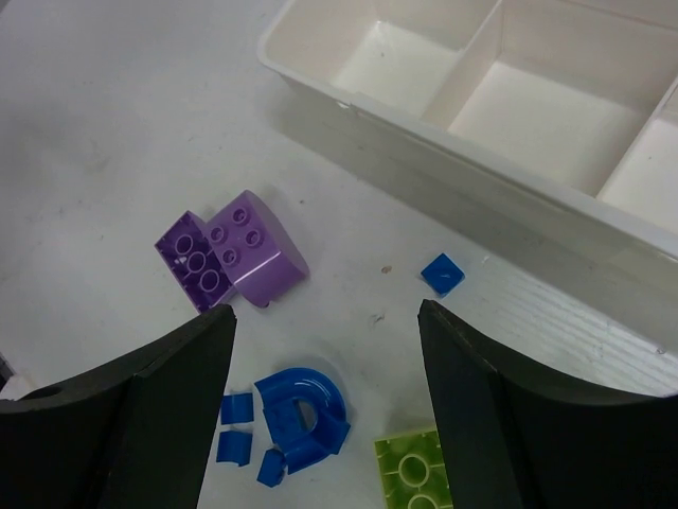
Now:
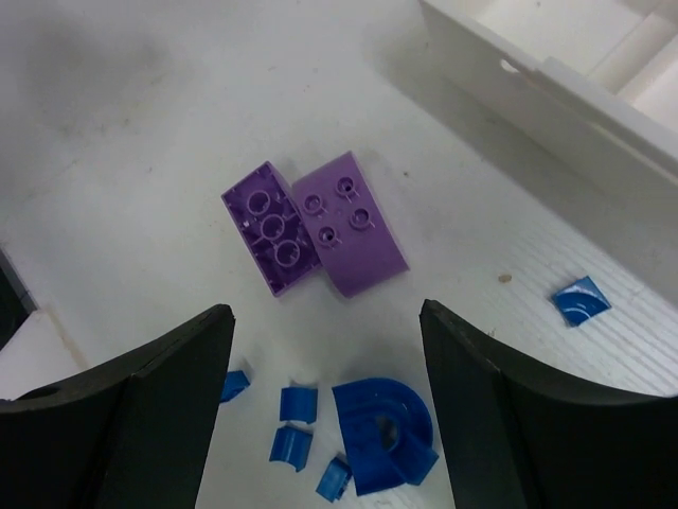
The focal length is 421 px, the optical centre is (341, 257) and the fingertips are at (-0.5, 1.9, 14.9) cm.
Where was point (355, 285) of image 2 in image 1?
[260, 293]
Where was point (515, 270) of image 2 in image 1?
[393, 261]
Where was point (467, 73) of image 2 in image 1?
[330, 116]
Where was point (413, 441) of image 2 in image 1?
[328, 417]
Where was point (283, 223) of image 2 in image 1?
[204, 257]
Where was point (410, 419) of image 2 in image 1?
[323, 399]
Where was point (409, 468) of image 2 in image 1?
[327, 441]
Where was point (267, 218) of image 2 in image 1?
[192, 256]
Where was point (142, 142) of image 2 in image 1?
[93, 216]
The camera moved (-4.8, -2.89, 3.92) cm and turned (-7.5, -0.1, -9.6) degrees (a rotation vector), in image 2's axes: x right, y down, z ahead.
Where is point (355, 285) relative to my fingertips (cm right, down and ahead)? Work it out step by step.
Match in image 1: (260, 293)
Lens distortion: small
With the camera's turn undone = (260, 293) rotated by (7.5, 0.1, 9.6) degrees = (261, 224)
Shift in x = 261 - 355 = -94 px
Pixels from centre = 261 - 341 = -80 px
Depth = (focal length × move right - pixels from centre × move ahead) / shift = (421 × (-4.8) - (-80) × 3.92) / (-94) = (-2020.8 - (-313.6)) / (-94) = -1707.2 / (-94) = 18.2 cm
Right of the camera = (x - centre x) × depth / focal length = (355 - 341) × 18.2 / 421 = 0.6 cm
Down from the camera = (y - centre y) × depth / focal length = (285 - 257) × 18.2 / 421 = 1.2 cm
Offset = (right, down, depth) - fingertips = (0.6, 1.2, 18.2) - (-0.5, 1.9, 14.9) = (1.1, -0.7, 3.3) cm
Is that point where the fingertips would close? no
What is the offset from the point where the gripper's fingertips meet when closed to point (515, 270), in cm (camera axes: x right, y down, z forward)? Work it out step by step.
Match in image 1: (393, 261)
Lens distortion: small
With the camera's turn undone = (393, 261) rotated by (7.5, 0.1, 9.6) degrees = (397, 215)
Shift in x = 397 - 515 = -118 px
Pixels from centre = 397 - 341 = 56 px
Depth = (focal length × move right - pixels from centre × move ahead) / shift = (421 × (-4.8) - 56 × 3.92) / (-118) = (-2020.8 - 219.52) / (-118) = -2240.32 / (-118) = 19.0 cm
Right of the camera = (x - centre x) × depth / focal length = (515 - 341) × 19.0 / 421 = 7.9 cm
Down from the camera = (y - centre y) × depth / focal length = (270 - 257) × 19.0 / 421 = 0.6 cm
Offset = (right, down, depth) - fingertips = (7.9, 0.6, 19.0) - (-0.5, 1.9, 14.9) = (8.4, -1.3, 4.1) cm
Is that point where the fingertips would close? no
